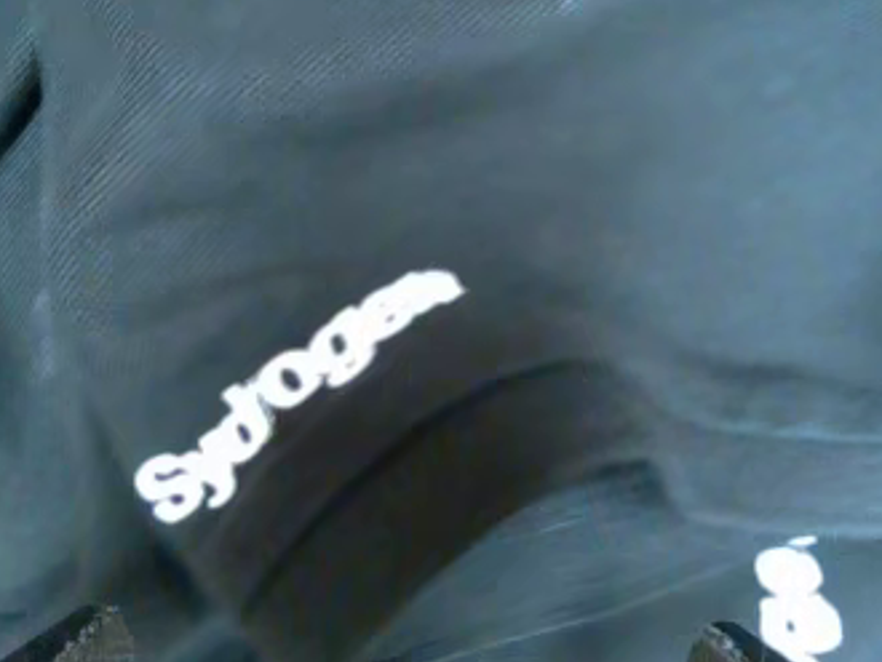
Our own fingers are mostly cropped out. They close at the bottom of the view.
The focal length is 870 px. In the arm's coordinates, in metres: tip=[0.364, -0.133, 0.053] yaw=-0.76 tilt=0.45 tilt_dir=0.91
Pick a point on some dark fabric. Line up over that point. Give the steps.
Dark fabric: pixel (805, 129)
Going straight down, the gripper lands at: (420, 570)
Gap right in the picture: about 0.061 m
Gap up in the picture: about 0.069 m
Picture right, in the arm's axes = (cos(yaw), sin(yaw)) = (cos(-0.76), sin(-0.76)) = (0.725, -0.689)
Picture up, in the arm's axes = (-sin(yaw), cos(yaw)) = (0.689, 0.725)
Move = gap right * picture right + gap up * picture up = 0.061 * (0.725, -0.689) + 0.069 * (0.689, 0.725) = (0.092, 0.008) m
Goal = tip + move = (0.364, -0.133) + (0.092, 0.008) = (0.456, -0.125) m
Distance to move = sqrt(0.092^2 + 0.008^2) = 0.092 m
Lined up to begin with (within 0.02 m)? 0.092 >= 0.02, so no
